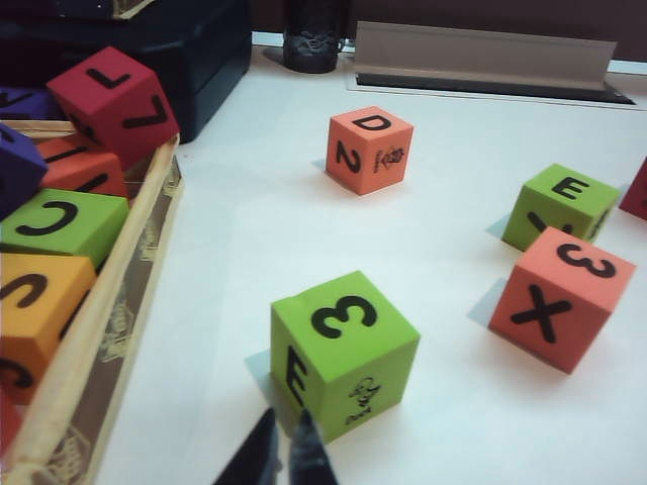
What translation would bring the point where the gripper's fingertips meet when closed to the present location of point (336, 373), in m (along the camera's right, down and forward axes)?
(0.011, 0.014, 0.090)

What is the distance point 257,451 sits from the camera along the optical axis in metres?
0.08

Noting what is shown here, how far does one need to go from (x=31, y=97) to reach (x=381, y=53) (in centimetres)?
44.5

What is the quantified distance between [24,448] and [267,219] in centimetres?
22.0

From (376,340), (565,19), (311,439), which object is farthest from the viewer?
(565,19)

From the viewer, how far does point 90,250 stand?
239 mm

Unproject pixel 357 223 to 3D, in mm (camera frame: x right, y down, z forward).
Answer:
(19, -15, 353)

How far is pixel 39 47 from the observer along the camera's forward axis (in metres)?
0.36

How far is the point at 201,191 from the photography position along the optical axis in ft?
1.22

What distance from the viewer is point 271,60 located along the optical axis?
0.65 metres

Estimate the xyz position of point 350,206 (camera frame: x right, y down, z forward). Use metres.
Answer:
(0.015, -0.030, 0.371)

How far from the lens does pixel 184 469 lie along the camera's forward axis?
7.86 inches

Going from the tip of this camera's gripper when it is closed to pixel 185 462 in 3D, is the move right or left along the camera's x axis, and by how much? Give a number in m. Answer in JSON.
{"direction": "left", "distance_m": 0.055}

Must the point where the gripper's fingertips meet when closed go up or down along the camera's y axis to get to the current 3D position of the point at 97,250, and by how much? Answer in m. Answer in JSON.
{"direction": "up", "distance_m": 0.035}

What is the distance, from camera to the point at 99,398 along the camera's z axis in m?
0.21

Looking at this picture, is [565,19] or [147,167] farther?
[565,19]

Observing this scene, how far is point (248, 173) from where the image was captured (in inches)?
15.71

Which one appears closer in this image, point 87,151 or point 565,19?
point 87,151

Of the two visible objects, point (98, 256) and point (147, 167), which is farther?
point (147, 167)

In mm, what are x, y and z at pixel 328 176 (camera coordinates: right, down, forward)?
(-4, -60, 406)

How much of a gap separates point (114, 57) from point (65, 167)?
0.275 feet

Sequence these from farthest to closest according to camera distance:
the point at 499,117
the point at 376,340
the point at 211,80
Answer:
the point at 499,117
the point at 211,80
the point at 376,340

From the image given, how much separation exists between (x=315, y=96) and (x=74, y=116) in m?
0.31

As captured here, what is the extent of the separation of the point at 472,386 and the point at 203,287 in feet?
0.55

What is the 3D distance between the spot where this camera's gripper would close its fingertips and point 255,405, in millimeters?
141

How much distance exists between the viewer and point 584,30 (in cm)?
66.6

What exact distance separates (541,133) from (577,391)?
13.78 inches
